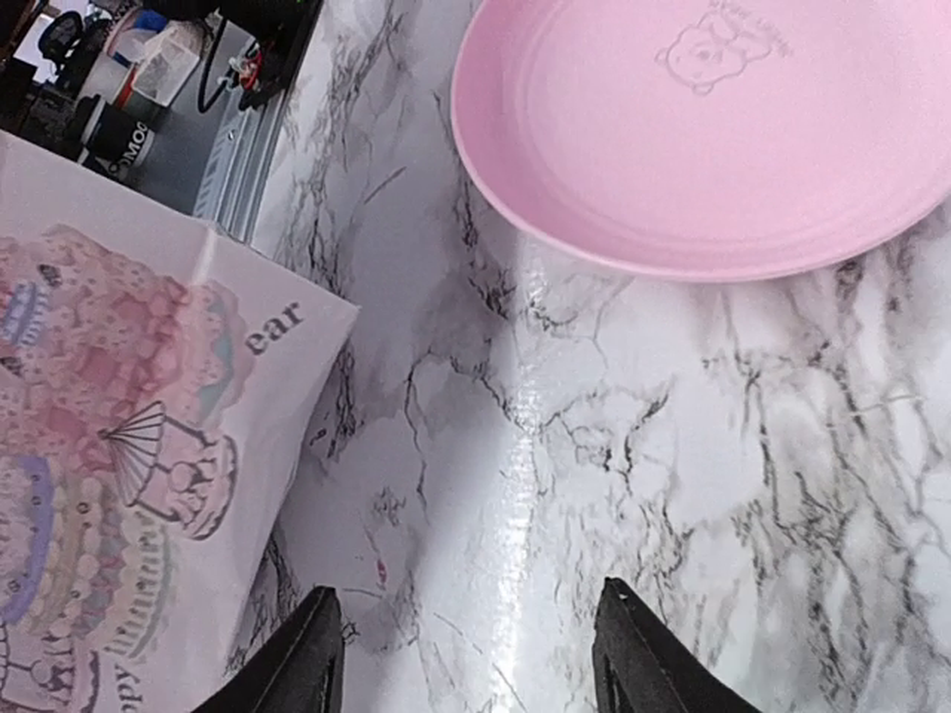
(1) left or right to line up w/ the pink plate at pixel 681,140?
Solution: right
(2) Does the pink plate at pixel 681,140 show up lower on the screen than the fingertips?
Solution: no
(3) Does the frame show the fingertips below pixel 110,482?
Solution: yes
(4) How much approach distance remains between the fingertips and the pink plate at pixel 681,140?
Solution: approx. 10.4 centimeters
